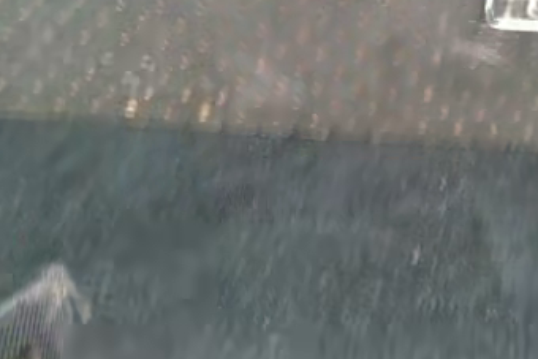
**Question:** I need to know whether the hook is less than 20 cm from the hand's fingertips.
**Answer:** No

